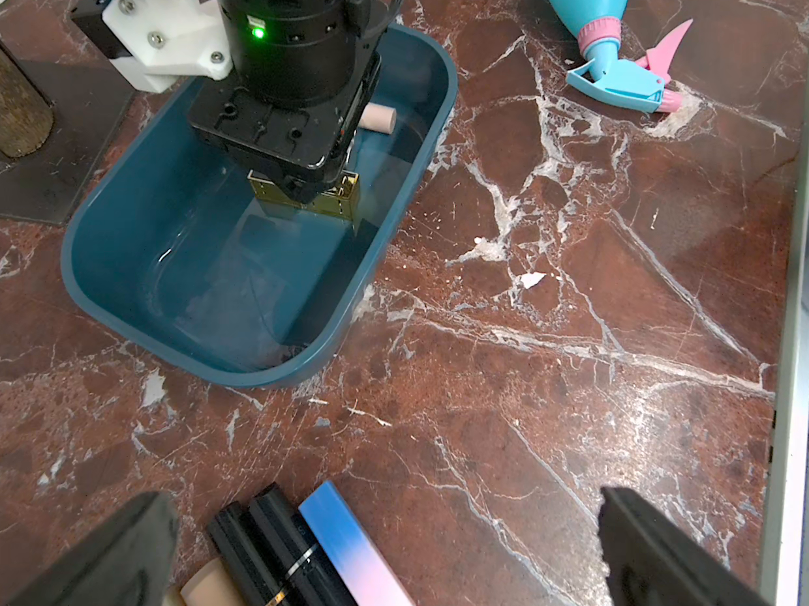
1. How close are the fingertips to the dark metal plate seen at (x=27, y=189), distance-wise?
Roughly 37.4 centimeters
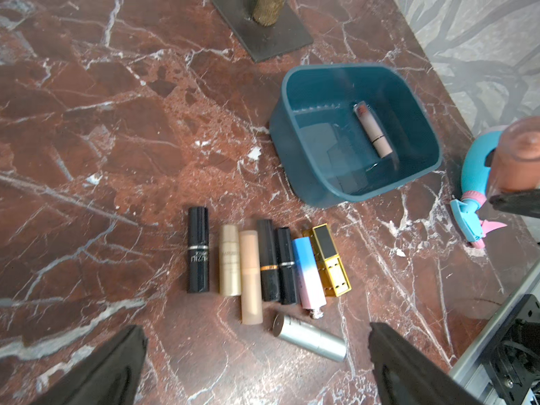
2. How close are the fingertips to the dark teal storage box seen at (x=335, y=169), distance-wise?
Roughly 28.3 centimeters
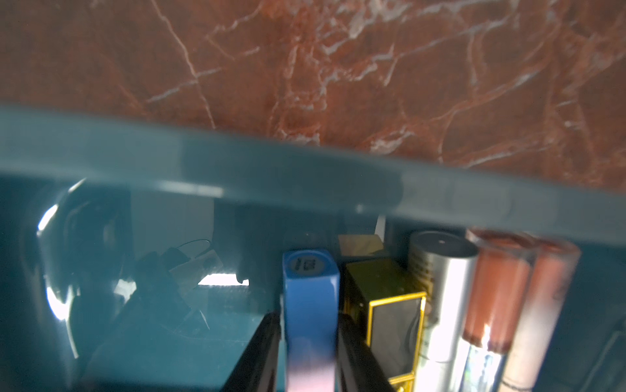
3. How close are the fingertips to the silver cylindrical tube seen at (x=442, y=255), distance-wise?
Roughly 6.0 centimeters
